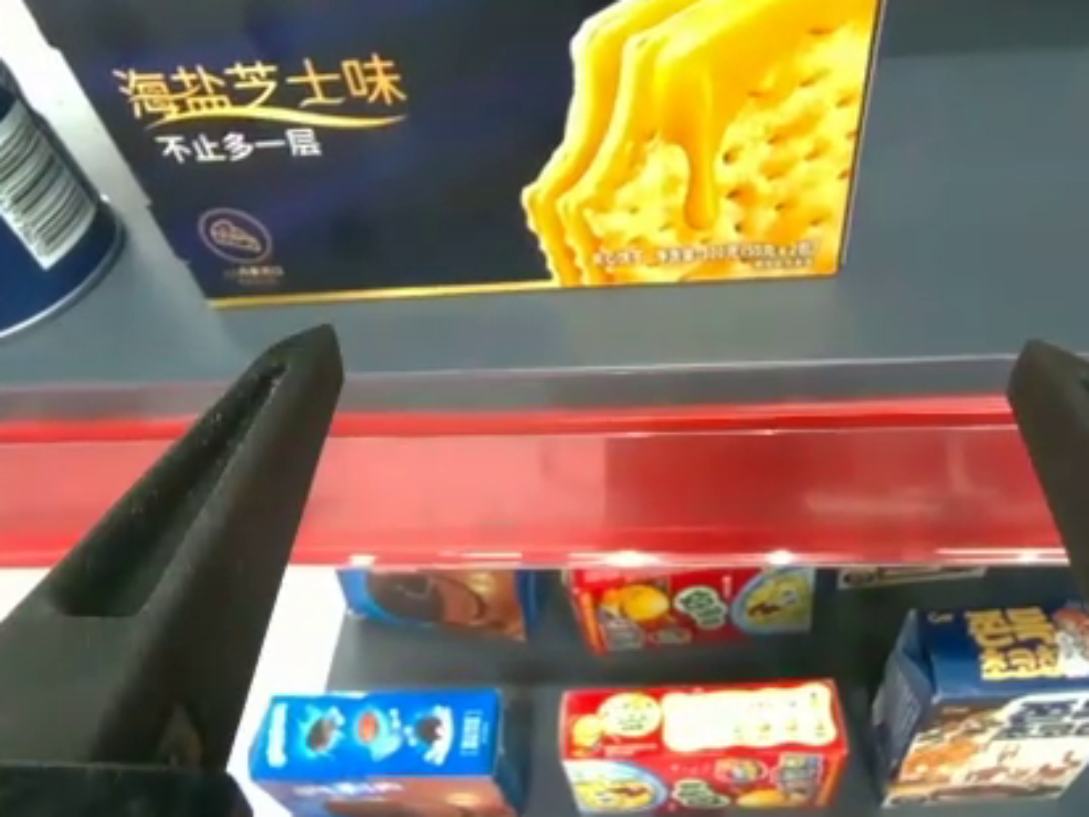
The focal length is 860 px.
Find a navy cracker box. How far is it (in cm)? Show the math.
Location: (428, 112)
Opposite edges: (101, 115), (860, 115)
Span in the image = 860 - 101 = 759 px
True span ~ 16.5 cm
Distance from the camera = focal length * true span / span in the image = 860 * 16.5 / 759 = 18.7 cm
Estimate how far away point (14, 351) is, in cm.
22.1
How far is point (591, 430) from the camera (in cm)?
19.9
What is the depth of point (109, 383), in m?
0.212
